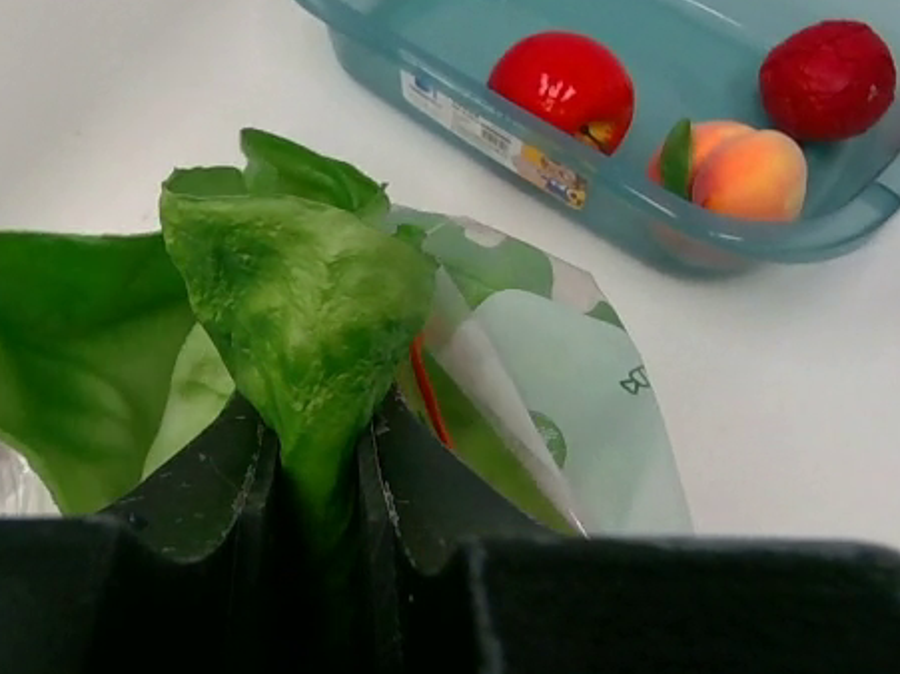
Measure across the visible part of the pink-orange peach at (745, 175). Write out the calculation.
Physical span: about 5.3 cm
Edges: (695, 175), (807, 175)
Span in the image = 807 - 695 = 112 px
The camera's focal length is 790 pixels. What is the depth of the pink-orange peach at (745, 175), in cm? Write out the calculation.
Distance = focal length * physical span / span in the image = 790 * 5.3 / 112 = 37.4 cm
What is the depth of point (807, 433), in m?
0.374
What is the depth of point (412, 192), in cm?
46.0
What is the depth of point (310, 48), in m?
0.527
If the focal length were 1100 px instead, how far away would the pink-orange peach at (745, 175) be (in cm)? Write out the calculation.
Distance = focal length * physical span / span in the image = 1100 * 5.3 / 112 = 52.1 cm
